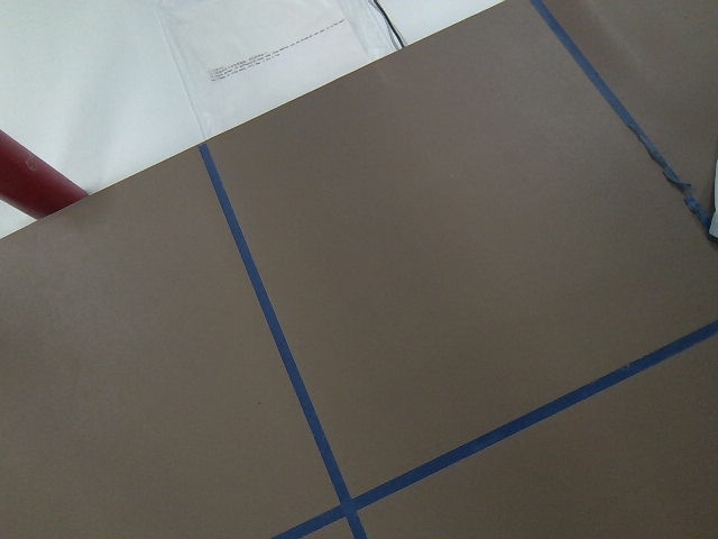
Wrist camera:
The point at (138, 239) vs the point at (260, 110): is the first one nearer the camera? yep
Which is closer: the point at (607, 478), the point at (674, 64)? the point at (607, 478)
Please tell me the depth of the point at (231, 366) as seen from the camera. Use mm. approximately 496 millimetres
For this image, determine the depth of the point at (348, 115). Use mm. approximately 566 millimetres
